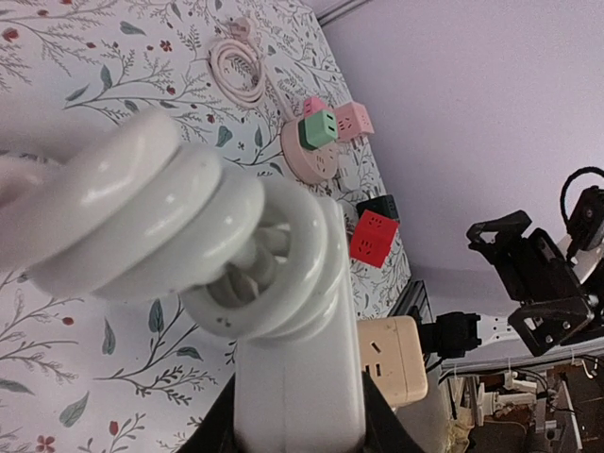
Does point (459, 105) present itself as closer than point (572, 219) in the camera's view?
No

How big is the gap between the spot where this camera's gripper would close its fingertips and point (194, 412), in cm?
19.6

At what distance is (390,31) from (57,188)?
820 millimetres

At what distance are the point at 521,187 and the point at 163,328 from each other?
0.71m

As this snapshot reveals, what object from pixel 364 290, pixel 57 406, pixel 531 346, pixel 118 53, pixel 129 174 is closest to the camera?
pixel 129 174

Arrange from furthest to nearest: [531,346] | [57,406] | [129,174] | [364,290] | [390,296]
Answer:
[390,296]
[364,290]
[531,346]
[57,406]
[129,174]

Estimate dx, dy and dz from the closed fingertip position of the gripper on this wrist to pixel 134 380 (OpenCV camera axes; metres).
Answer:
(-0.124, 0.066, 0.107)

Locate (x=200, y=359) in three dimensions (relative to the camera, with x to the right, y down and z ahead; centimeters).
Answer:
(-8.5, 11.8, 25.2)

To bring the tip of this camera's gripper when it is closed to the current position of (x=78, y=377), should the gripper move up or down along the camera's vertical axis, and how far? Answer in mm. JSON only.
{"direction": "down", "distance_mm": 54}

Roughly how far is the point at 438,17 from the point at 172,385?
83.1 cm

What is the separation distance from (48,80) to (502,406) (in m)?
1.69

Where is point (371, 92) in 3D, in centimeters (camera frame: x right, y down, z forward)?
(17.7, -31.6, 73.4)

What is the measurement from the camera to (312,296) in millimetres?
66

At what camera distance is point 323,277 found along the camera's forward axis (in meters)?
0.07

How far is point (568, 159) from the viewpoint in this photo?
517 mm

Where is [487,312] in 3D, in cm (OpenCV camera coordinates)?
(46.8, 22.6, 68.6)

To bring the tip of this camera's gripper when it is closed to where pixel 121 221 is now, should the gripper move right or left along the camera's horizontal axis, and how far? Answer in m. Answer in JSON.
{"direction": "left", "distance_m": 0.028}

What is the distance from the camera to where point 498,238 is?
28.7 cm

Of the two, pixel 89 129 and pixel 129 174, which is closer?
pixel 129 174

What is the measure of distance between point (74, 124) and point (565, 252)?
45.9 centimetres

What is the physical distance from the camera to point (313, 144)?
0.41m

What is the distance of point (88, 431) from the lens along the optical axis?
0.16m

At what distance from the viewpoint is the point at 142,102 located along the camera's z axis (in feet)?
0.87

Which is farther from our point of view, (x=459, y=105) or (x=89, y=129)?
(x=459, y=105)

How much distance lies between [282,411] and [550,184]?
0.75m

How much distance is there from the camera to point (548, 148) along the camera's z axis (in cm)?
53.8

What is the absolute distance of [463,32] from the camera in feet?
1.90
